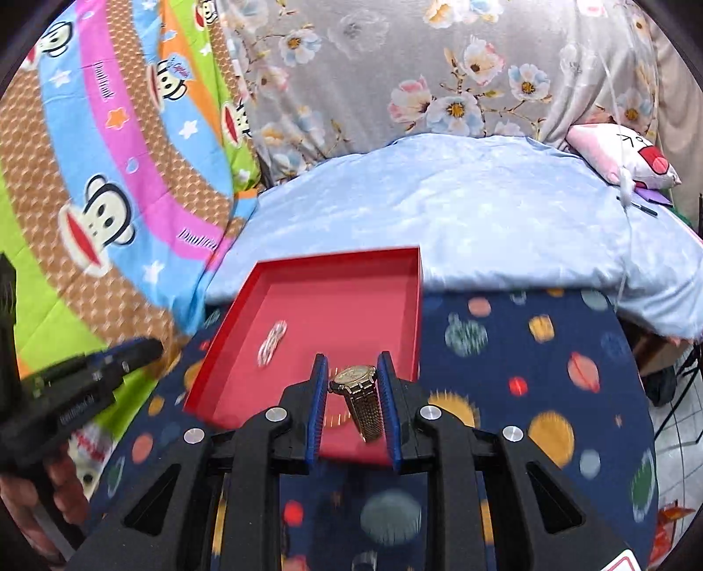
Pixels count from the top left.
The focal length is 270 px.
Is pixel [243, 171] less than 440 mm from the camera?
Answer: No
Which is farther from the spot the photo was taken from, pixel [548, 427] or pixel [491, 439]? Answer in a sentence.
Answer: I'd go with pixel [548, 427].
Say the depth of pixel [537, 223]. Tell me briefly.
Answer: Close to 392 mm.
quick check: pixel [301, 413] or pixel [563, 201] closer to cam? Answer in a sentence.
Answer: That would be pixel [301, 413].
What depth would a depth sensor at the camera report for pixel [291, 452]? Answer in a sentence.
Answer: I'd say 65 mm.
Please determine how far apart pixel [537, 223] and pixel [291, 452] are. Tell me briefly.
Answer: Around 505 mm.
